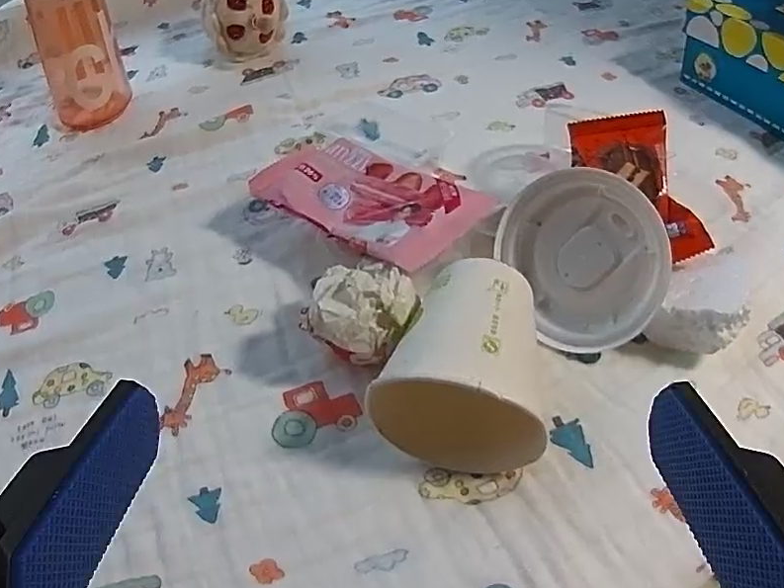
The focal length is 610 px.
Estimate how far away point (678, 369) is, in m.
0.29
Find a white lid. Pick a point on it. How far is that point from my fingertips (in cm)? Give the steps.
Where the fingertips would meet: pixel (404, 375), depth ~ 13.1 cm
White lid: pixel (584, 234), depth ~ 31.1 cm
Ahead = object depth - fingertip depth = 31.1 - 13.1 = 18.0 cm
Right of the fingertips ~ 9.4 cm
Down from the fingertips ~ -2.5 cm
Distance = sqrt(ahead**2 + right**2 + down**2) = sqrt(18.0**2 + 9.4**2 + (-2.5)**2) = 20.5 cm
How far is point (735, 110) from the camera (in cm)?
48.0
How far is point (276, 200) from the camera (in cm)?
35.4
